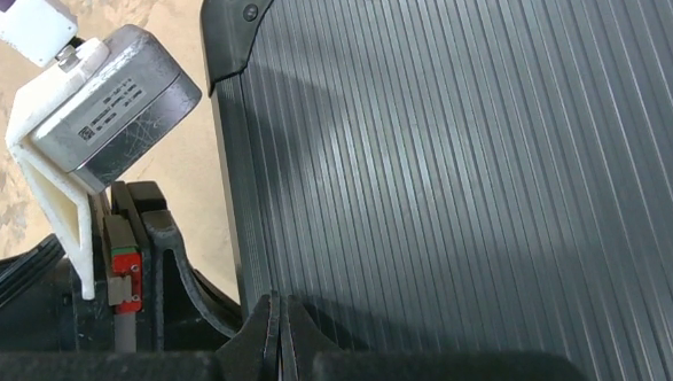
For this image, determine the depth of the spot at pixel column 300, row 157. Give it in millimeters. Its depth is about 155 millimeters.
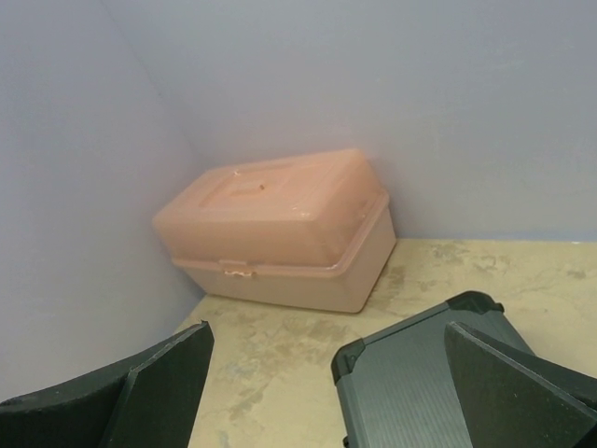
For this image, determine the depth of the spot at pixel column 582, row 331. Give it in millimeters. Its depth is about 468 millimeters.
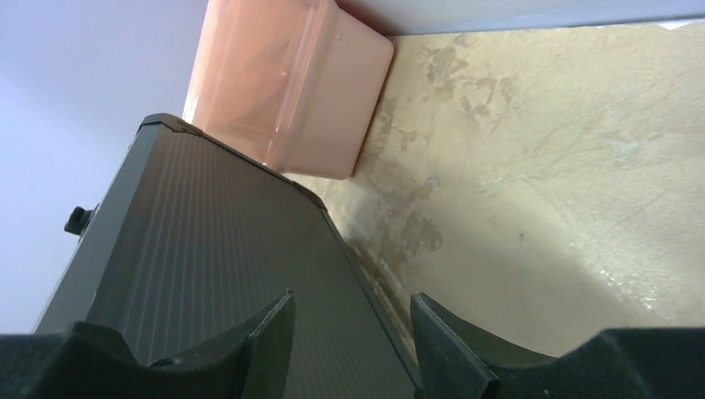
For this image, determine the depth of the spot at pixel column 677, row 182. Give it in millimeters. Its depth is about 174 millimeters.
